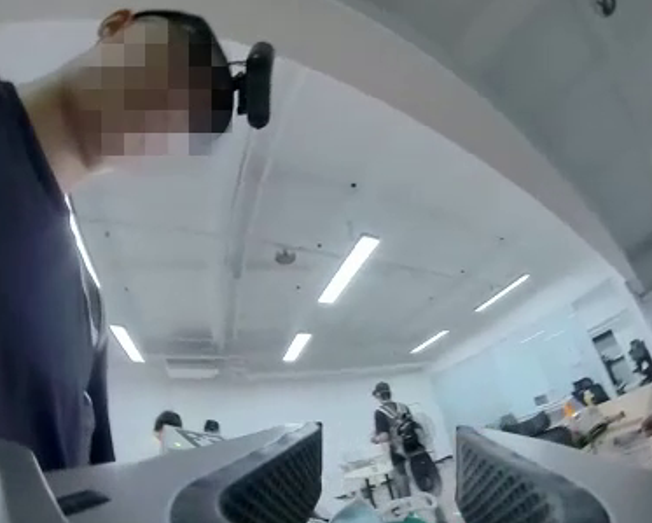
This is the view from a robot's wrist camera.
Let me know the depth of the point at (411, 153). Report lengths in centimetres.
262.8 centimetres

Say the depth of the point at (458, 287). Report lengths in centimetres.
476.6 centimetres

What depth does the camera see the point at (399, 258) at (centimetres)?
394.6 centimetres

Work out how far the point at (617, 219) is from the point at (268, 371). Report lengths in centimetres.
766.7 centimetres

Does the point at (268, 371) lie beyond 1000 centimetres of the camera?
no

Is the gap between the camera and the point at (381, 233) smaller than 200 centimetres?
no

